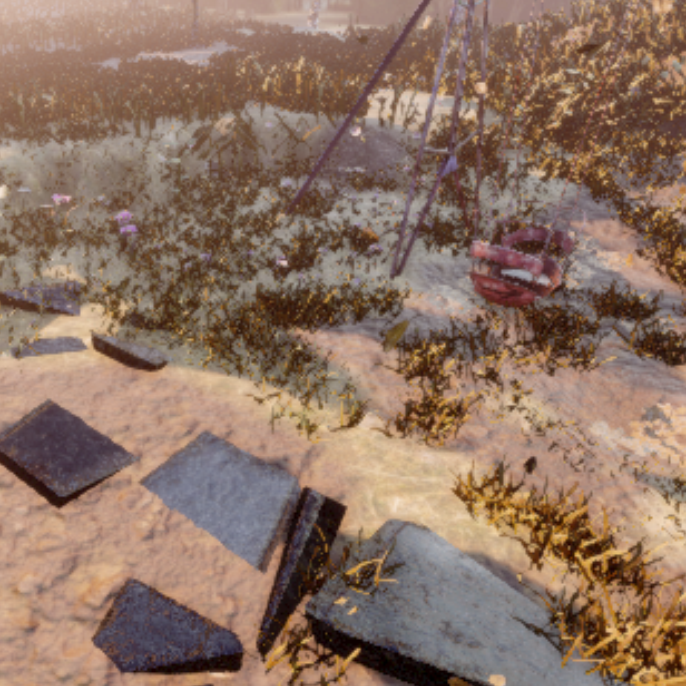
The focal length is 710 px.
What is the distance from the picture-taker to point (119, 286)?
434 inches

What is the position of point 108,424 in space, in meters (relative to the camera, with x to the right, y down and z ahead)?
(-2.77, 0.95, 7.99)

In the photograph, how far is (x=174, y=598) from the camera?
19.5ft

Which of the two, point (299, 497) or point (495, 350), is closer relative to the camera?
point (299, 497)

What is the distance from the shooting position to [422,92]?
23096mm

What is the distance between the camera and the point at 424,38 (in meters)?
32.6

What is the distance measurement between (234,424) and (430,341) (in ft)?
9.41

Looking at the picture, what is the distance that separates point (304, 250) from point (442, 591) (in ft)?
24.8

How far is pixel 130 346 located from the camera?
30.8 feet

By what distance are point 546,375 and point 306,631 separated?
5981 mm

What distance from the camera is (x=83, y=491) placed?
691cm

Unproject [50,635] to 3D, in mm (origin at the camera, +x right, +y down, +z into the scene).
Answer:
(-2367, 2356, 5457)

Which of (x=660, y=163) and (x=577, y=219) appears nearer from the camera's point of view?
(x=577, y=219)

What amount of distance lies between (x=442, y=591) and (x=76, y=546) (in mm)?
3223

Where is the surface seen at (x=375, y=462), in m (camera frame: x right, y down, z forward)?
(0.27, 1.26, 7.91)

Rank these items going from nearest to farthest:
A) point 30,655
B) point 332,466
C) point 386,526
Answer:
point 30,655, point 386,526, point 332,466

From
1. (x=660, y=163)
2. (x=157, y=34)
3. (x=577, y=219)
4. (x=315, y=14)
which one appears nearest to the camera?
(x=577, y=219)

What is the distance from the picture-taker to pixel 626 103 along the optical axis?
21.3 metres

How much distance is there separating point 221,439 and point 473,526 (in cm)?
267

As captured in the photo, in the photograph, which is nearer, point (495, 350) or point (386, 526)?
point (386, 526)

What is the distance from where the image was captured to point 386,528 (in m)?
6.89

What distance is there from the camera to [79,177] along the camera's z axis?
15150 mm

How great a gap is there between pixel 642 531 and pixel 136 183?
12096 mm
